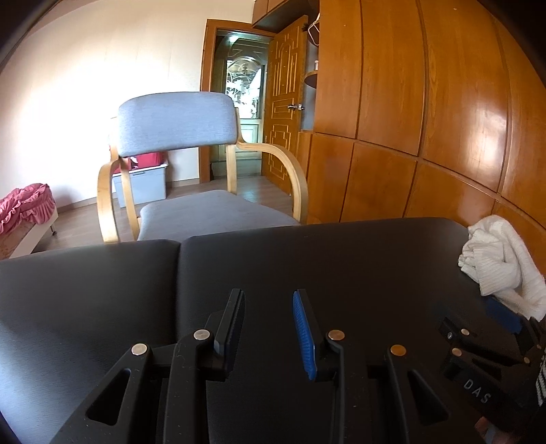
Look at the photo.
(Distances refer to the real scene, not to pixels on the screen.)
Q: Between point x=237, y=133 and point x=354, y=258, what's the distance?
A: 26.4 inches
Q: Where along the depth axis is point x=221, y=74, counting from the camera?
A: 92.7 inches
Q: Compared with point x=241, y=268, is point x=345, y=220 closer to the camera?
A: No
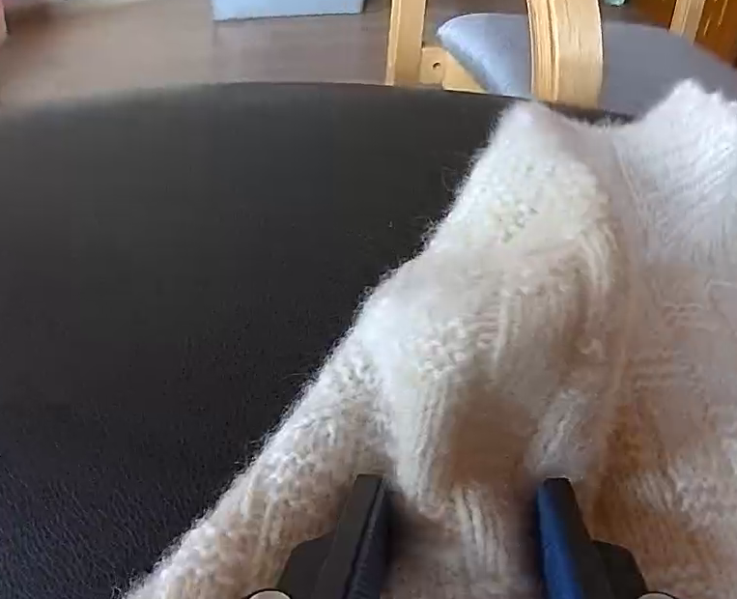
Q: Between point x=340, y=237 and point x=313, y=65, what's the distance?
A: 58.9 inches
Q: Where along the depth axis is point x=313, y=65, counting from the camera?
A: 60.9 inches
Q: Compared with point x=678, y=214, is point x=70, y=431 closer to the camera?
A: Yes
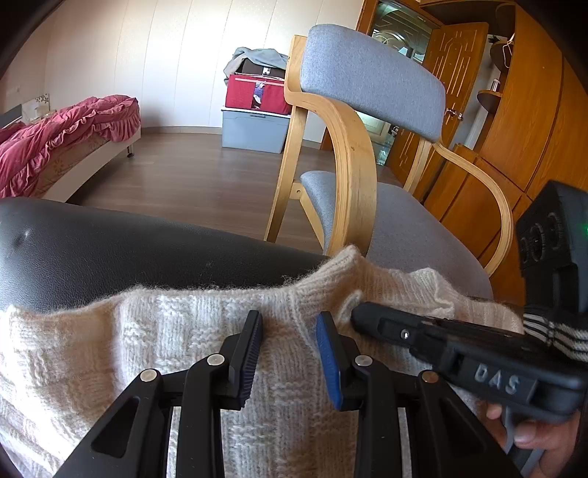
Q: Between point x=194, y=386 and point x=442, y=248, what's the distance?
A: 19.8 inches
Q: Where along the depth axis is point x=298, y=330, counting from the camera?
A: 4.7 inches
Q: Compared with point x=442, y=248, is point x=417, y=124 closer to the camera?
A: No
